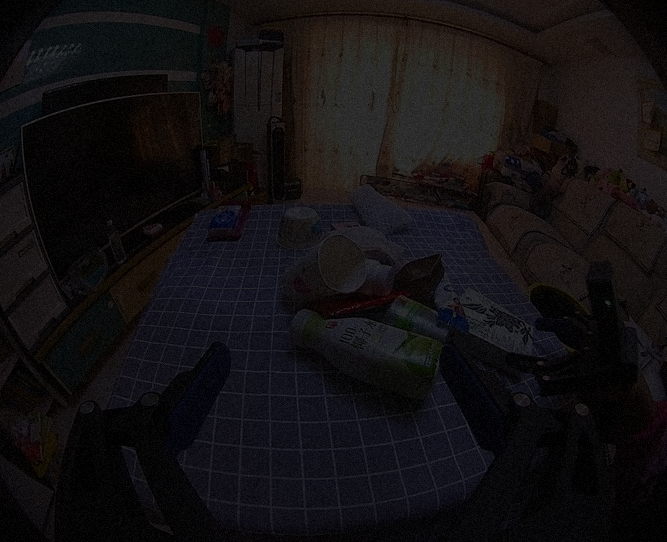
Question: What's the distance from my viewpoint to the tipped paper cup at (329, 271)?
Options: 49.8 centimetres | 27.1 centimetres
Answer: 27.1 centimetres

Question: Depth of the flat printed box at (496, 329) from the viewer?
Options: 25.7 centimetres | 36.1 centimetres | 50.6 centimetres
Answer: 25.7 centimetres

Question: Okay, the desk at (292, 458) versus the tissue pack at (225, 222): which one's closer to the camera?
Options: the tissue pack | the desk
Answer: the desk

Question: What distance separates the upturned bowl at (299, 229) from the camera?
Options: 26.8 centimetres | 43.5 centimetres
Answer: 43.5 centimetres

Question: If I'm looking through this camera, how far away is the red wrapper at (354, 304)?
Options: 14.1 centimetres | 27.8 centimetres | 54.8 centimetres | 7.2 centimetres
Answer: 27.8 centimetres

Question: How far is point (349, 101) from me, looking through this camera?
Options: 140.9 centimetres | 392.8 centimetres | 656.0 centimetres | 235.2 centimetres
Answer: 235.2 centimetres

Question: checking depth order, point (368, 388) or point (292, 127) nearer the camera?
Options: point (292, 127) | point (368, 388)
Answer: point (368, 388)

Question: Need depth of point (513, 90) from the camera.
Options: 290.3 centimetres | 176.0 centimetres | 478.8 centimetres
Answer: 176.0 centimetres

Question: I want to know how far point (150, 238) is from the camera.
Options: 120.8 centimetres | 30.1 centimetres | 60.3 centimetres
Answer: 120.8 centimetres

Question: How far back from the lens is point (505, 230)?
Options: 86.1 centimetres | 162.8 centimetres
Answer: 162.8 centimetres

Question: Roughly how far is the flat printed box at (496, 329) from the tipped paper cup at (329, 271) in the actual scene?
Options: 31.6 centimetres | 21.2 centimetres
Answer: 21.2 centimetres

